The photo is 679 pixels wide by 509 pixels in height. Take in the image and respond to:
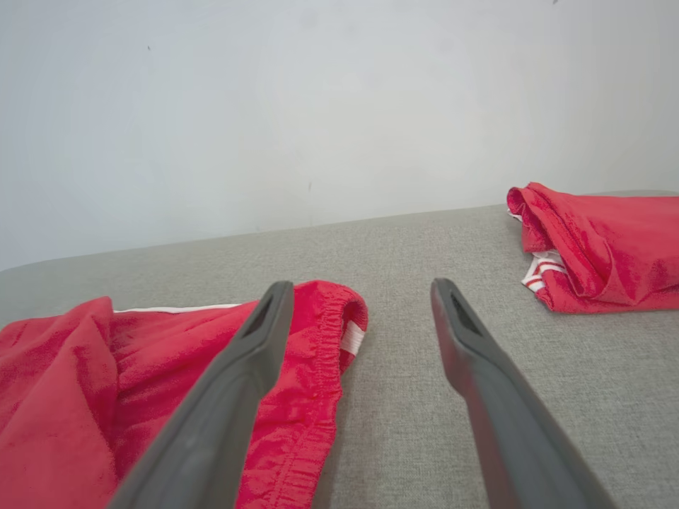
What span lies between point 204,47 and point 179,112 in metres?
0.109

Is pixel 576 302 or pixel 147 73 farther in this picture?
pixel 147 73

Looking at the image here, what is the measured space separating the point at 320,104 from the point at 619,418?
53.3 cm

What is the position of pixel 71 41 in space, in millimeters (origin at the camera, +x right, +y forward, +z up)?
(-408, 570, 324)

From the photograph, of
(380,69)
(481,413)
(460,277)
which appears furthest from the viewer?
(380,69)

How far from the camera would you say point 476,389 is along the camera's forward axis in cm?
7.0

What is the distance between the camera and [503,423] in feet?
0.199

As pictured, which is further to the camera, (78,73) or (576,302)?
(78,73)

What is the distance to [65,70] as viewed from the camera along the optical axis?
593 millimetres

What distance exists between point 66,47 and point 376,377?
27.44 inches

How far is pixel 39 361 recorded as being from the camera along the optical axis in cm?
22.6

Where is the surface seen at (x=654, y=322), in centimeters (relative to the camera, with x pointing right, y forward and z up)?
(20.3, 19.8, -4.3)

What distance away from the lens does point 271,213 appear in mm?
651

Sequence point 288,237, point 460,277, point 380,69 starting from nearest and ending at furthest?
point 460,277, point 288,237, point 380,69

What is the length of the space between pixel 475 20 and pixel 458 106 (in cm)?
10.7

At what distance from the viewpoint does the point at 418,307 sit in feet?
0.839

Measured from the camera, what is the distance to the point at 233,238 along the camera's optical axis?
458mm

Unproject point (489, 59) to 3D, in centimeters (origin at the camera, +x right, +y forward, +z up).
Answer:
(21.0, 48.3, 27.5)

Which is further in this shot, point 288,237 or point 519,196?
point 288,237

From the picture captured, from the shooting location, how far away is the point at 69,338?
21.7cm

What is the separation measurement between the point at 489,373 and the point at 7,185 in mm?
942

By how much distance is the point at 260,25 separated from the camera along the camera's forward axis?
0.517 m

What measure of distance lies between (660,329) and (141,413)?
32.4 centimetres
